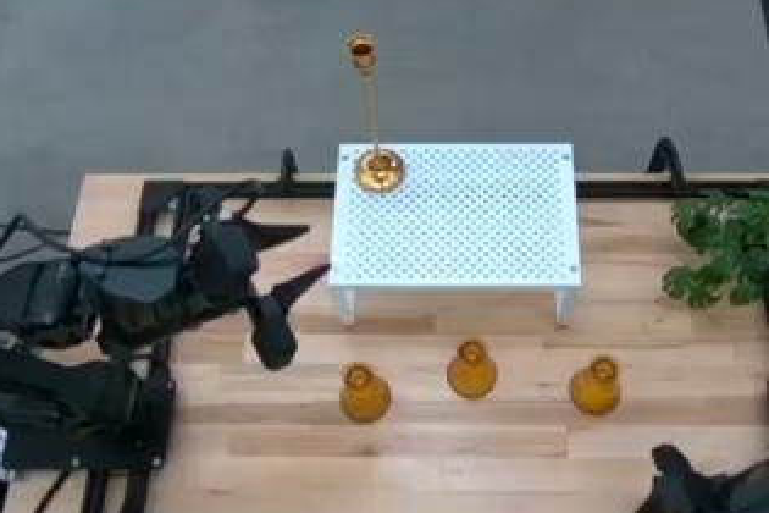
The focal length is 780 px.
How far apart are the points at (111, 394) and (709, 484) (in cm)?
68.5
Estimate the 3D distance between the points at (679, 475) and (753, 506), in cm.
8.7
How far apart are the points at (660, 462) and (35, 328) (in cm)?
66.1
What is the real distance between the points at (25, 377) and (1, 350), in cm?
3.9
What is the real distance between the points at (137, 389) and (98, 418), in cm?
5.6
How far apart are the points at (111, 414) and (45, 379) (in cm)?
8.1
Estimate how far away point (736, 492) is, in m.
0.822
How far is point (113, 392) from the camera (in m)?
0.912
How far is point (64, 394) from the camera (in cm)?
89.2
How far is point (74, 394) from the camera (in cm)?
89.6
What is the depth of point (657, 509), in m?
0.893
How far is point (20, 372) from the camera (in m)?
0.871
